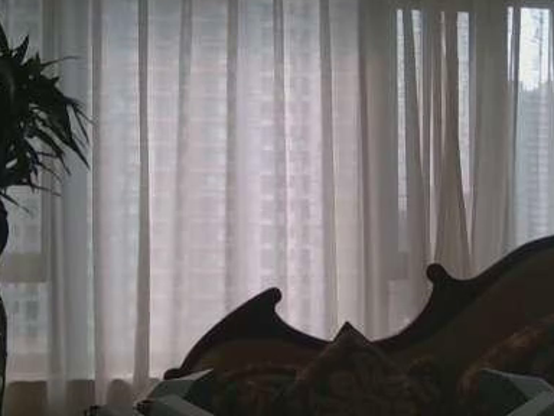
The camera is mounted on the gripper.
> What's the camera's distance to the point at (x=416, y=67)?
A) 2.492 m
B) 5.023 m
A
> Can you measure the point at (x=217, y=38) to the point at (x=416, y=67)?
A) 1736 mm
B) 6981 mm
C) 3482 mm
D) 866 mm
D
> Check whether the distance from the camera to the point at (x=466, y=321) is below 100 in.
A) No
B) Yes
B
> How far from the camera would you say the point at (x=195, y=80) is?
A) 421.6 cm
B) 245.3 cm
B
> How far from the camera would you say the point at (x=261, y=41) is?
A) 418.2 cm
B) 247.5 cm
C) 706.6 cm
B
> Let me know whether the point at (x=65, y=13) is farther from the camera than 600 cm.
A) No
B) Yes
A
